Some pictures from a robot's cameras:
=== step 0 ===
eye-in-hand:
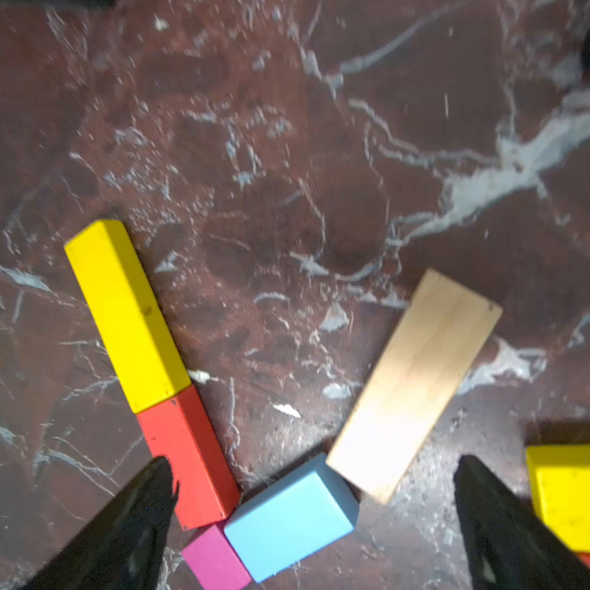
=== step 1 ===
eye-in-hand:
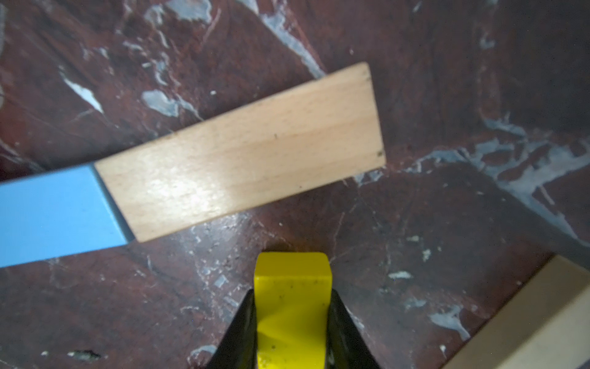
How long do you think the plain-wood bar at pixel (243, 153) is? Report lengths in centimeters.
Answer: 8.9 centimeters
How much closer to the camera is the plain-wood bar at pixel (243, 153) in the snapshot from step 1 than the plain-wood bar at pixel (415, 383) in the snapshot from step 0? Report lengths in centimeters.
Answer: 7.2 centimeters
